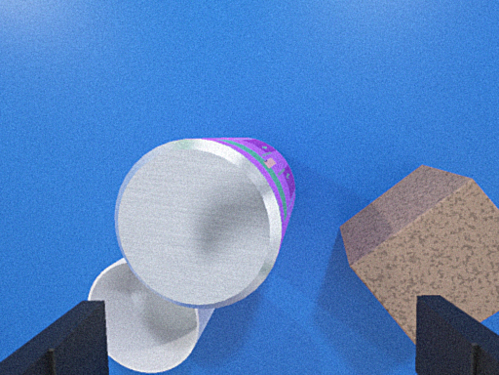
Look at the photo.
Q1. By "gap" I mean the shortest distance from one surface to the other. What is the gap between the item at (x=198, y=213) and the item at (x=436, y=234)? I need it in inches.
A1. 1.3

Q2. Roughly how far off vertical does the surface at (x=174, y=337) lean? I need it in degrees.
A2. 2

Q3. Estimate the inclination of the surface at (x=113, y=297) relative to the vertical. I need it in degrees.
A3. 1

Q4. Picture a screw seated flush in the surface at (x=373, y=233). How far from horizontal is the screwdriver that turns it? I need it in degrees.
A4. 0

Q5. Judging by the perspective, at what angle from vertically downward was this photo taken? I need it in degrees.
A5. 13

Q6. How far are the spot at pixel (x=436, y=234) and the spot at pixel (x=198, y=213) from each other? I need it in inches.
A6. 4.2

